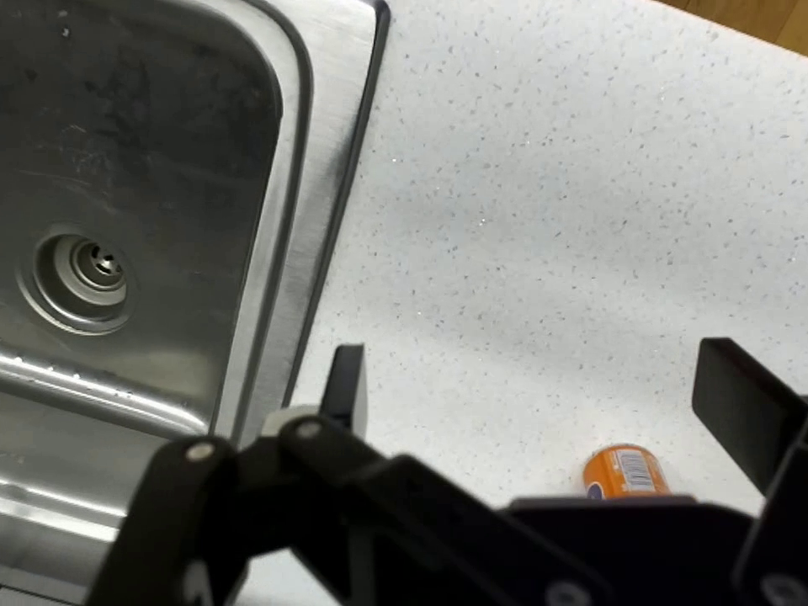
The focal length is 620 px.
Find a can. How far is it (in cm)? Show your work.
Position in the image: (624, 472)
Opposite edges: (581, 473), (659, 469)
Apparent size = √((659 - 581)² + (473 - 469)²) = 78 px
Physical size ≈ 5.7 cm
Distance from the camera = focal length · physical size / apparent size = 620 · 5.7 / 78 = 45.3 cm
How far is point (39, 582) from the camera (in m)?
0.563
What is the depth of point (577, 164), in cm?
37.8
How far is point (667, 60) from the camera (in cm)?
34.9
